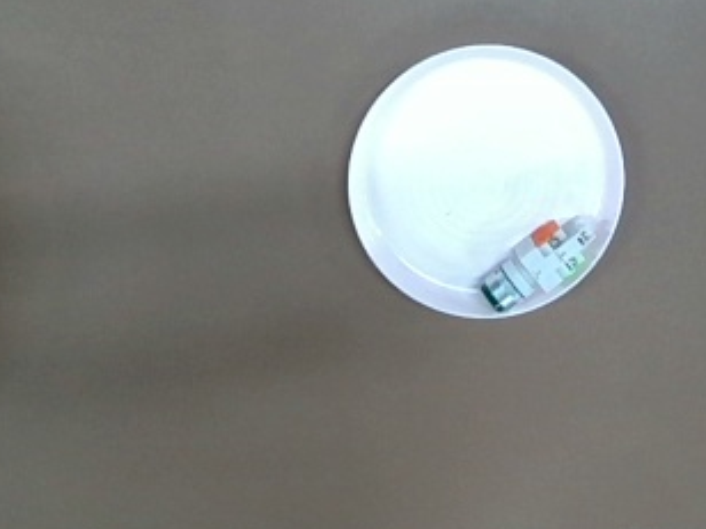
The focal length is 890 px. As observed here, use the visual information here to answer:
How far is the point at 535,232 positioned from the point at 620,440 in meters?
0.170

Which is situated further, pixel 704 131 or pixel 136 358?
pixel 136 358

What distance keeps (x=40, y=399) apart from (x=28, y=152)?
7.13 inches

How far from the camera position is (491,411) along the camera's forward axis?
642 mm

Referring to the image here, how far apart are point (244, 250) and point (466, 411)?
19.7 centimetres

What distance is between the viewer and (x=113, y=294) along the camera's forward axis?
644 mm

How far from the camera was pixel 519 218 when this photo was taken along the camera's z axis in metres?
0.606

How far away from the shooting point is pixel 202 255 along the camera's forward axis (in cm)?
63.2

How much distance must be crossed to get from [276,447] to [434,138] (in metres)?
0.254

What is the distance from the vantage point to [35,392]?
0.666 meters

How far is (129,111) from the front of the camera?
24.14 inches

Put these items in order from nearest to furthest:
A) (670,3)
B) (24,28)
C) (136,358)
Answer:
(670,3)
(24,28)
(136,358)

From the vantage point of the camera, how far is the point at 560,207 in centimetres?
60.1

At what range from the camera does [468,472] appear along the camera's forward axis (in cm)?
65.4

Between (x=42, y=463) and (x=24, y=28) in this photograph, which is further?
(x=42, y=463)

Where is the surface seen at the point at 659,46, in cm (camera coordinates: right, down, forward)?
(20.4, -14.5, 57.4)

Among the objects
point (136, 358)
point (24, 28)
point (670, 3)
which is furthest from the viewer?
point (136, 358)

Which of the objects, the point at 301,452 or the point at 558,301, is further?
the point at 301,452

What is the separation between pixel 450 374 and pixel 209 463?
0.190m

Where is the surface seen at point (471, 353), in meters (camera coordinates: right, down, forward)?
(0.085, 0.064, 0.633)

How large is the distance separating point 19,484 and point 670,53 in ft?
1.844

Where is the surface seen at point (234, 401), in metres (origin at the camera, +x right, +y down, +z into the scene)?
(-0.084, 0.099, 0.655)

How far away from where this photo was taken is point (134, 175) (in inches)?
24.53
